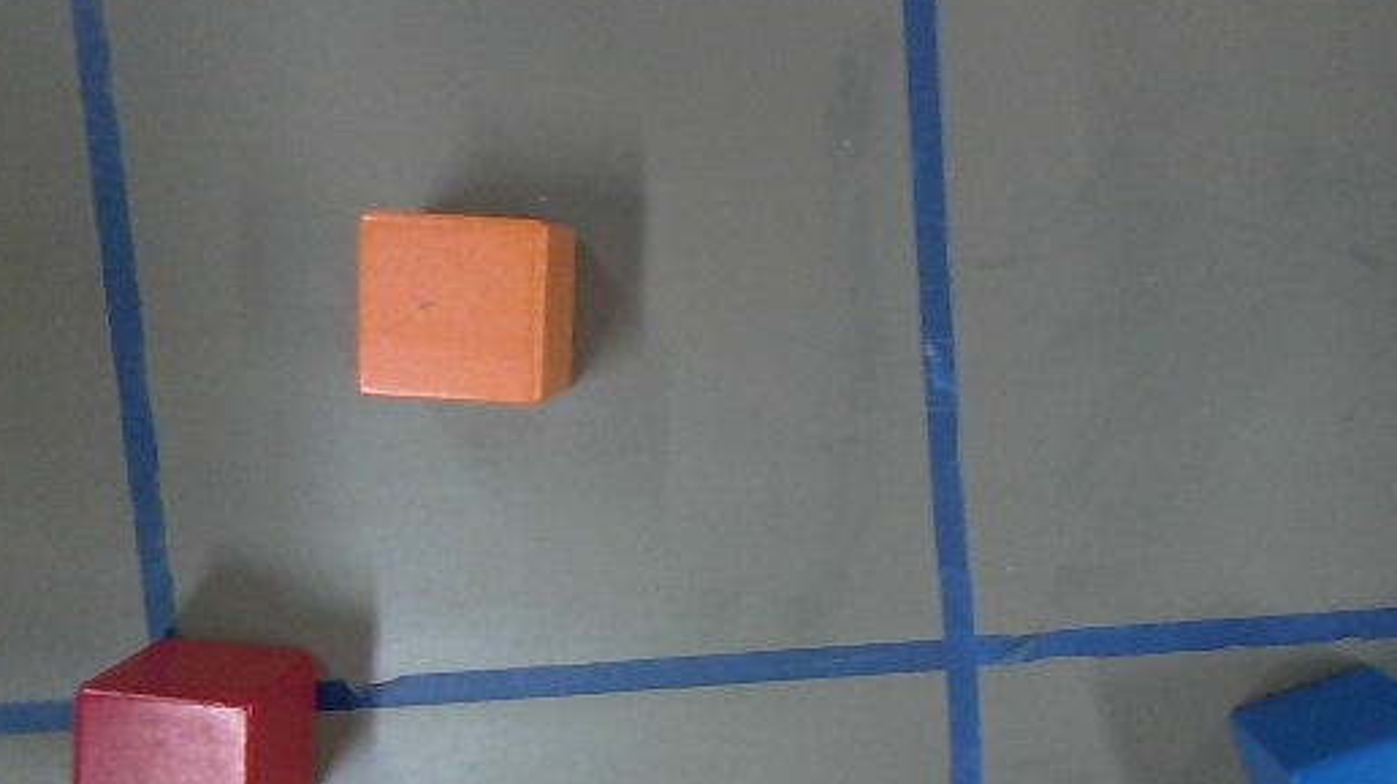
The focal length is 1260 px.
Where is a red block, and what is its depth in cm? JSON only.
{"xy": [196, 731], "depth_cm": 34.3}
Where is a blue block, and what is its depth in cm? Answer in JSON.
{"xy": [1360, 766], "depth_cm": 34.8}
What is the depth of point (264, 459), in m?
0.38
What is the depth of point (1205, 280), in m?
0.38
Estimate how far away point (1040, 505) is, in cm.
38.9
